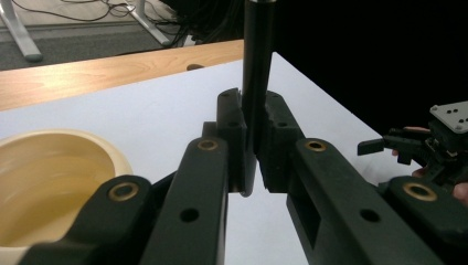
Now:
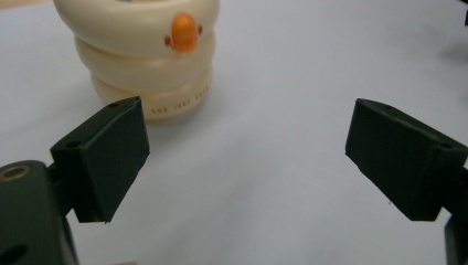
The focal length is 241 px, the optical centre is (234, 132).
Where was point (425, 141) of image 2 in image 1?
on the gripper
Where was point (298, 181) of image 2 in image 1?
out of view
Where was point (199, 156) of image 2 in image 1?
out of view
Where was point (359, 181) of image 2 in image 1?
out of view
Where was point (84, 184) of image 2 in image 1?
on the gripper
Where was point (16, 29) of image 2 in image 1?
out of view
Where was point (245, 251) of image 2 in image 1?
out of view
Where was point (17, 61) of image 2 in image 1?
out of view
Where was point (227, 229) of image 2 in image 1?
out of view
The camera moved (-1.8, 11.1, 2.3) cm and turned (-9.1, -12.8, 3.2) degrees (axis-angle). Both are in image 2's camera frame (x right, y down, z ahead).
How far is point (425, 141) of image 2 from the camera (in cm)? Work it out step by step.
Same point in image 1: it moves with the camera, so can't triangulate
Depth by eye: about 6.6 cm
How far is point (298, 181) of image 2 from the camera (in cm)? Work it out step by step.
Same point in image 1: out of view, so can't triangulate
Depth by eye: about 19.2 cm
